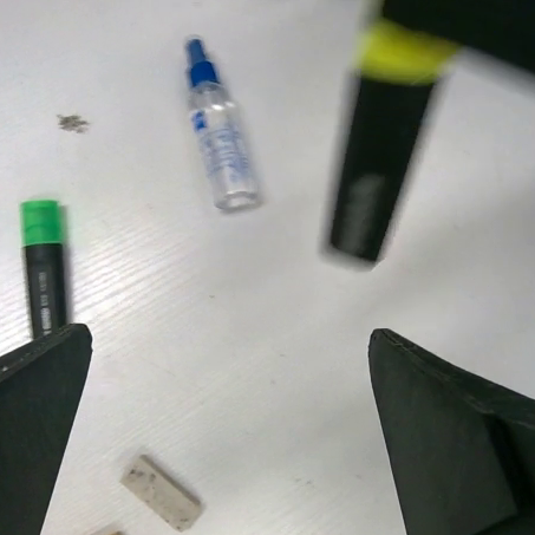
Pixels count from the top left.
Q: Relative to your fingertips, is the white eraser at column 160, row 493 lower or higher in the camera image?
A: Lower
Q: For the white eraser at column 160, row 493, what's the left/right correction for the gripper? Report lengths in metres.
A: Left by 0.050 metres
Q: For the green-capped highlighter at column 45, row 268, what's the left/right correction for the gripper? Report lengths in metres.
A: Left by 0.131 metres
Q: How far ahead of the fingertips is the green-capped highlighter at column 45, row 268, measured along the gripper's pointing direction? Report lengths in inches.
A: 5.0 inches
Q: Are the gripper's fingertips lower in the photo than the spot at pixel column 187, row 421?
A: No
